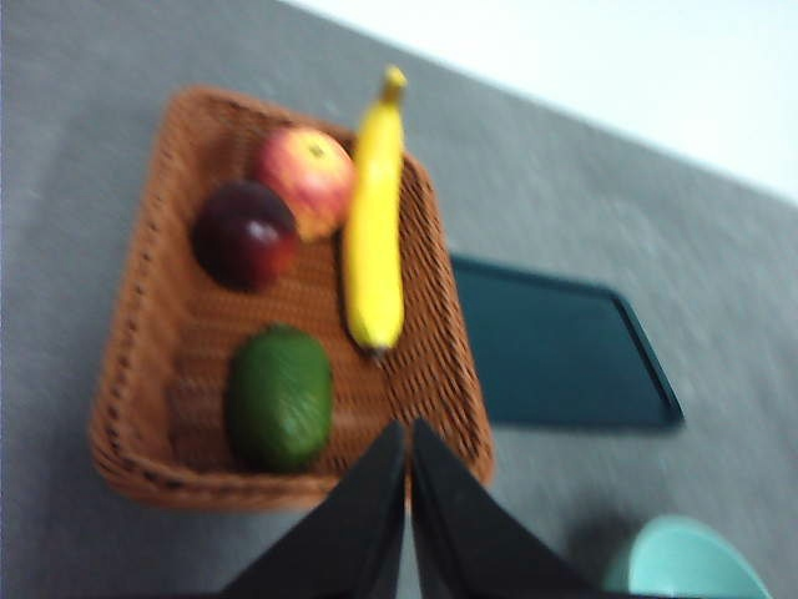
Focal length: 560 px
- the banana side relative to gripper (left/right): left
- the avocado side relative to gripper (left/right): left
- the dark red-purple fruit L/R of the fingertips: left
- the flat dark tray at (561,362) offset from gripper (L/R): right: 13 centimeters
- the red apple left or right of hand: left
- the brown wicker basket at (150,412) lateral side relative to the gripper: left
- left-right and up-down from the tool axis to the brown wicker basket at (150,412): left: 12 centimeters; down: 7 centimeters
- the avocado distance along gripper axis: 14 centimeters
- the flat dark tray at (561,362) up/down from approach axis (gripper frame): down: 15 centimeters
